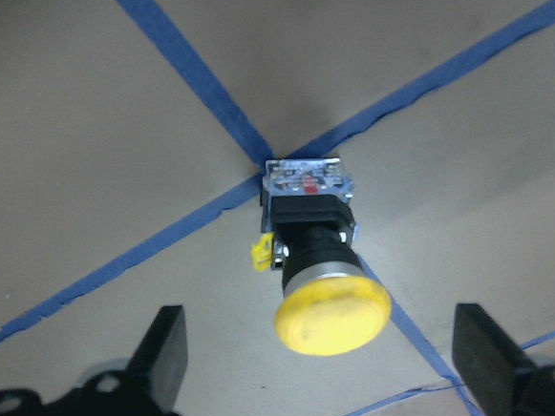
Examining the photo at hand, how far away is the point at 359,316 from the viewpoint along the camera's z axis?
0.459 feet

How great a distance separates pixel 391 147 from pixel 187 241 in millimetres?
106

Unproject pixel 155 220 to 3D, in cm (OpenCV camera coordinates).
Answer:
(-5.6, 0.6, 20.8)

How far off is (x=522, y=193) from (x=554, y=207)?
0.080 ft

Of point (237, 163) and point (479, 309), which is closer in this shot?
point (479, 309)

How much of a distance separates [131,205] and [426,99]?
13.5 cm

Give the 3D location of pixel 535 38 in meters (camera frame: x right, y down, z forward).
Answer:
(0.099, -0.065, 0.169)

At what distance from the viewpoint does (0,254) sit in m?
0.21

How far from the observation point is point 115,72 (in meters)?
0.16

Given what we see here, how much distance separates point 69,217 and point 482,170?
0.19 meters

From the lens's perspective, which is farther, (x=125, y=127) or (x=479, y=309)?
(x=125, y=127)

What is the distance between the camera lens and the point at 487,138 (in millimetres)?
198

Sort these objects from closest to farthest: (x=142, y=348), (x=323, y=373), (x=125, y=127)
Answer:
1. (x=142, y=348)
2. (x=125, y=127)
3. (x=323, y=373)

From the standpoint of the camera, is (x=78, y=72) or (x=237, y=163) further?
(x=237, y=163)

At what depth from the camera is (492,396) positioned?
4.53 inches

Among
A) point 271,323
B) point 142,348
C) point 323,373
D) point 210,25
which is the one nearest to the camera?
point 142,348

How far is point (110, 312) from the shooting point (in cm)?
24.7

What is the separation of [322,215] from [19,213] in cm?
13.3

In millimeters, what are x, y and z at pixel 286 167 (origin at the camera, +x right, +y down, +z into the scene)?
(4, -17, 188)

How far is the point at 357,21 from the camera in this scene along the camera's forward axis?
15.8 cm

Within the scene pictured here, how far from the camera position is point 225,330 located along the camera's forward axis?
269 millimetres

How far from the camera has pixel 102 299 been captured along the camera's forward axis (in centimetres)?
23.9

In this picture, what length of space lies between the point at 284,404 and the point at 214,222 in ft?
0.63
